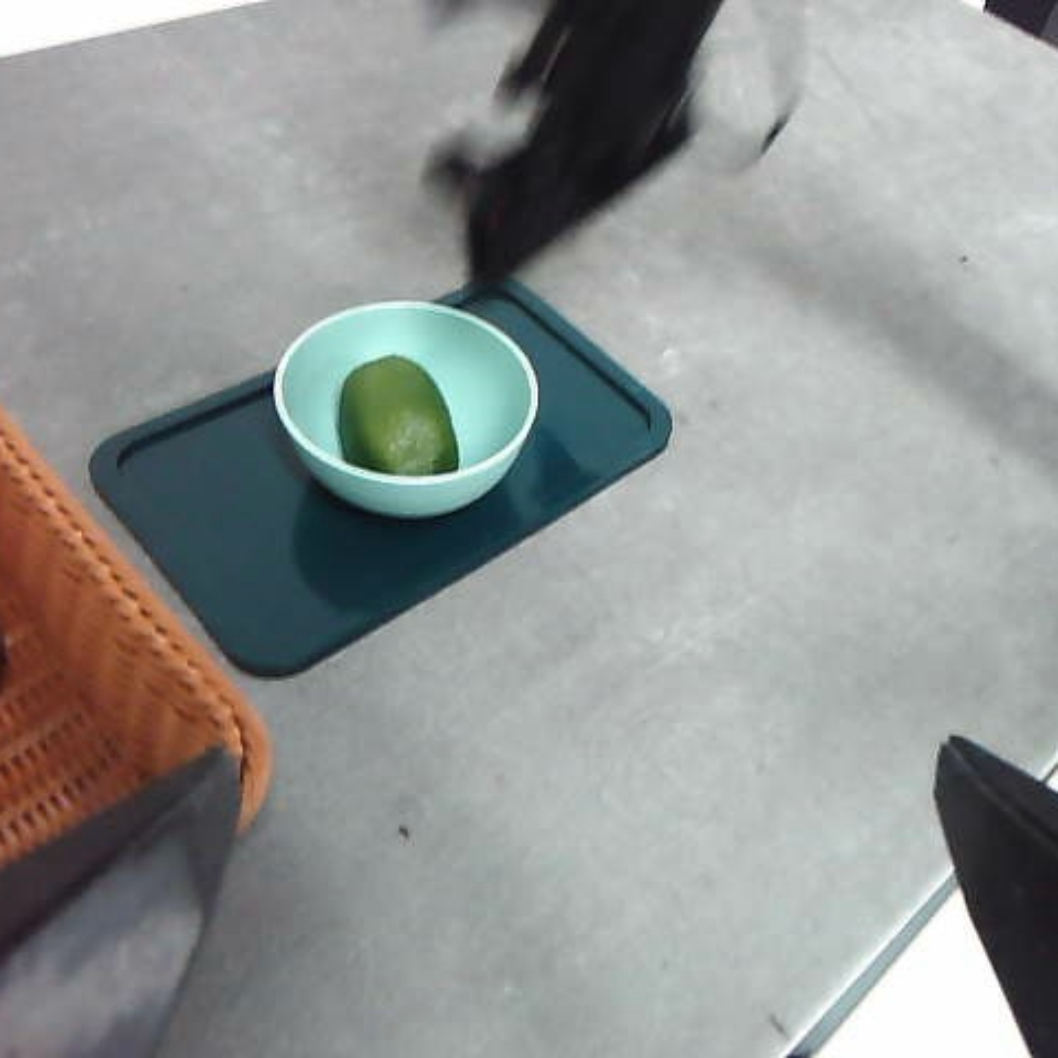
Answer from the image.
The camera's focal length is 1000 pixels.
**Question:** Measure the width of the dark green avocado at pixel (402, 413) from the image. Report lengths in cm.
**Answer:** 5.1 cm.

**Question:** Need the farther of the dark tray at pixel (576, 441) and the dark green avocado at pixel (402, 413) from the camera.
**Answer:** The dark tray.

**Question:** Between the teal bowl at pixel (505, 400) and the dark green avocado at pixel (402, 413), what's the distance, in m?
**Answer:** 0.057 m.

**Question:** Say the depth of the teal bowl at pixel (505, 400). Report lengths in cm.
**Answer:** 50.0 cm.

